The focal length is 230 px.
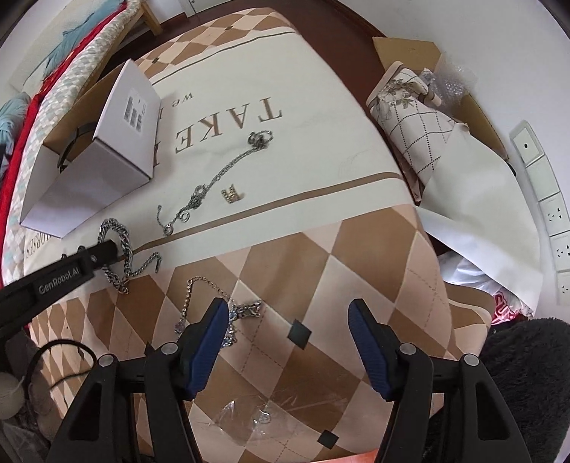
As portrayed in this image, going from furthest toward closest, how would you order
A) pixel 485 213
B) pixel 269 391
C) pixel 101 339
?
1. pixel 485 213
2. pixel 101 339
3. pixel 269 391

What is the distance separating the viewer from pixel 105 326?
153mm

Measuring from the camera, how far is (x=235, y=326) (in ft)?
0.452

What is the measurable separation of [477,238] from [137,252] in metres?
0.529

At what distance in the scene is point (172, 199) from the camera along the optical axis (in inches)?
6.62

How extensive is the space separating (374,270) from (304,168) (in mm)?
82

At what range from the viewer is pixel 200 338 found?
80 mm

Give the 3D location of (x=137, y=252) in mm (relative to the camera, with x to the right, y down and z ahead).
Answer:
(-121, 16, 163)

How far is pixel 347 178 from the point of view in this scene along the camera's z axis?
15.0 centimetres

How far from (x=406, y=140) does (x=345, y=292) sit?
444 millimetres

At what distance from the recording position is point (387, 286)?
0.129 meters

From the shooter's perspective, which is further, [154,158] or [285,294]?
[154,158]

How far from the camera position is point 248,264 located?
146mm

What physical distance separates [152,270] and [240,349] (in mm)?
90

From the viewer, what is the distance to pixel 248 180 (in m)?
0.160

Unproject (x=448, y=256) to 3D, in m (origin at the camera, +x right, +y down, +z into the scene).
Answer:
(0.381, 0.055, 0.444)

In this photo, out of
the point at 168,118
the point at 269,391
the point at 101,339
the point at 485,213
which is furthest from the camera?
the point at 485,213

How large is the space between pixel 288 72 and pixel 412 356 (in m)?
0.234

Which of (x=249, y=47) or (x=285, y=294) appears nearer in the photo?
(x=285, y=294)

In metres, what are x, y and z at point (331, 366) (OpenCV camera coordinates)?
(0.028, 0.082, 0.123)

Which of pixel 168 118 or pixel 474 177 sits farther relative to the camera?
pixel 474 177

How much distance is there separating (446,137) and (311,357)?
53.0cm

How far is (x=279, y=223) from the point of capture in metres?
0.149
